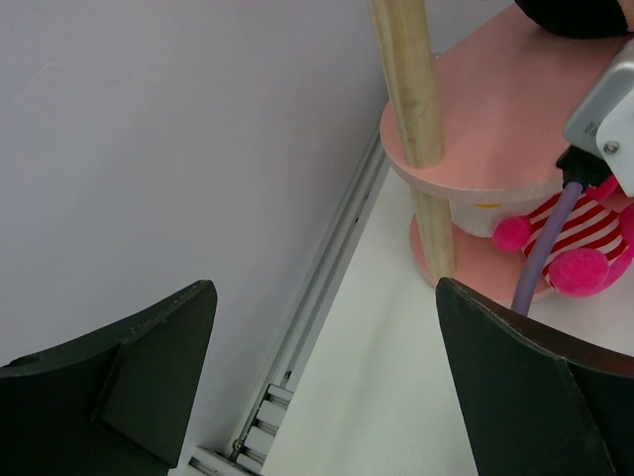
Depth-wise, of the spot at [398, 126] and the spot at [64, 446], the nearer is the spot at [64, 446].
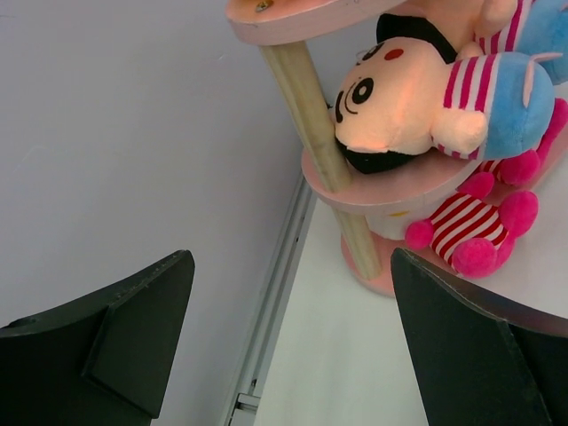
Depth-wise, of the spot at [527, 53] and the spot at [447, 248], the nearer is the spot at [527, 53].
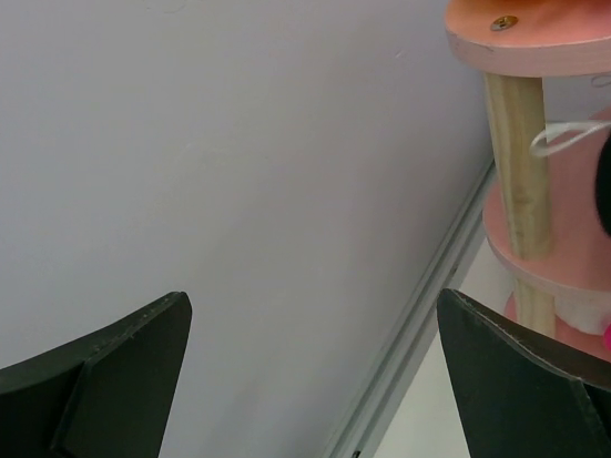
Depth-wise, of the spot at [124, 245] and the spot at [332, 326], the nearer is the spot at [124, 245].
